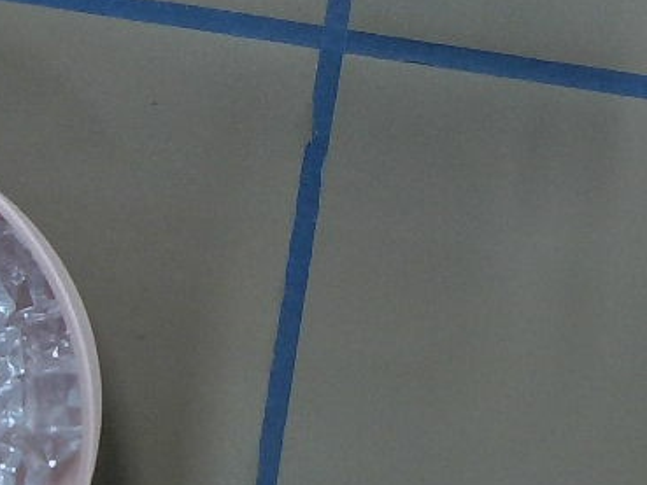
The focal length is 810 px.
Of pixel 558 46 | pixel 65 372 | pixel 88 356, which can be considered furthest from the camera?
pixel 558 46

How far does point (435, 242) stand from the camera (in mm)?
351

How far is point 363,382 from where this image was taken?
35.2cm

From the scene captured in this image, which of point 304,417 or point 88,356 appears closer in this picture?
point 88,356

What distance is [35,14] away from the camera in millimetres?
349

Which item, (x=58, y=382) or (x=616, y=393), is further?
(x=616, y=393)

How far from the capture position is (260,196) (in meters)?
0.350

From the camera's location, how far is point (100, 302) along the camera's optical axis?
0.351 metres

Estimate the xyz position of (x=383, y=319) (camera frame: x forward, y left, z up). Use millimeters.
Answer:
(352, -26, -34)

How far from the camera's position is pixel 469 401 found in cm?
35.2

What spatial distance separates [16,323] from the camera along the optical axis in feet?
0.993

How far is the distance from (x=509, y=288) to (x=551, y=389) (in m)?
0.048

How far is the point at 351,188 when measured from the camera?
35.0 centimetres

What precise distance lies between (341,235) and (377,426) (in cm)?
8.5

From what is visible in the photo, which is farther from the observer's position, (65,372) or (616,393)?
(616,393)

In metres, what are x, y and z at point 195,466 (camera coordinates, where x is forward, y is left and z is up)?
(0.353, 0.055, -0.097)

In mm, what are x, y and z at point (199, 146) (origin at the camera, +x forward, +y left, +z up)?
(350, 53, 42)

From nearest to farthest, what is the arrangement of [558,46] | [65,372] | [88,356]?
[88,356] → [65,372] → [558,46]

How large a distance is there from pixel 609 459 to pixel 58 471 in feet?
0.752

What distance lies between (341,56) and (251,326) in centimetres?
12.3

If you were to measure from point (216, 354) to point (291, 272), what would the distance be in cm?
4.8

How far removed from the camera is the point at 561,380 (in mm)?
352

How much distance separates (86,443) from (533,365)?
19.0cm
